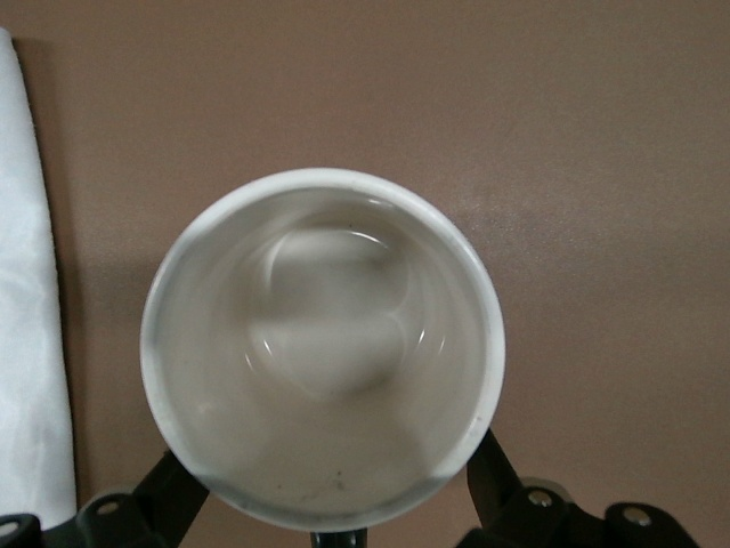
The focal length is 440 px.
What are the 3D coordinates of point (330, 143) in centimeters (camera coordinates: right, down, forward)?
(-1.7, -6.0, 20.1)

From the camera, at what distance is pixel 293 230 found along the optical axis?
188 millimetres

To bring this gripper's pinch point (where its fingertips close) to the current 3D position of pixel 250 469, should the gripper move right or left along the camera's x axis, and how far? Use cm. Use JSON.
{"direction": "left", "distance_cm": 2.3}

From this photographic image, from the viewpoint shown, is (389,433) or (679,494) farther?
(679,494)

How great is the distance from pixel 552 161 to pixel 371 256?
93 mm

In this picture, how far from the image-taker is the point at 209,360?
0.147 m

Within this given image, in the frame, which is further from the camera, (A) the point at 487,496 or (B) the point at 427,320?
(B) the point at 427,320

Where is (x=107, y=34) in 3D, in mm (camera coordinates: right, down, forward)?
(-121, -112, 203)

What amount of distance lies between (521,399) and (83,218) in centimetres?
22.1

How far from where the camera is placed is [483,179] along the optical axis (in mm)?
199

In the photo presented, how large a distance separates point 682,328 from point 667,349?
0.039 ft

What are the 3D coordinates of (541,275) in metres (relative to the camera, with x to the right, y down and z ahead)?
(0.079, 0.000, 0.200)

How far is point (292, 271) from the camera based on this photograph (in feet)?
0.633

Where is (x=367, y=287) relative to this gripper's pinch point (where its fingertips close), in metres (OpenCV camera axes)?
(0.011, -0.055, 0.030)

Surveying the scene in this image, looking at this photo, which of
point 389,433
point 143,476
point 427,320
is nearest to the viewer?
point 389,433

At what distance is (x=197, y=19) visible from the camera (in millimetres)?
201

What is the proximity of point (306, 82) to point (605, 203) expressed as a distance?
14.6cm

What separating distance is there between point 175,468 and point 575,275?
176 mm

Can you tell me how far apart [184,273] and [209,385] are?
4.0cm

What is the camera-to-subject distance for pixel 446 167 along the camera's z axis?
200 mm

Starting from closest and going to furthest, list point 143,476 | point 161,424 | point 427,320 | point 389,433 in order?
point 161,424, point 389,433, point 427,320, point 143,476

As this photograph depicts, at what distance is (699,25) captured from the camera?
7.63 inches

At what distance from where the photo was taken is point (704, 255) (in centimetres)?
19.7

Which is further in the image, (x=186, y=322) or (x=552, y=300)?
(x=552, y=300)

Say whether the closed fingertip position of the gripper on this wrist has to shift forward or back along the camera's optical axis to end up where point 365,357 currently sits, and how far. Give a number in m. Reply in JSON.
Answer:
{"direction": "forward", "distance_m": 0.032}

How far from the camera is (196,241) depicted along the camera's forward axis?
120 millimetres

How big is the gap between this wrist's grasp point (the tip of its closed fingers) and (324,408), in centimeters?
2.5
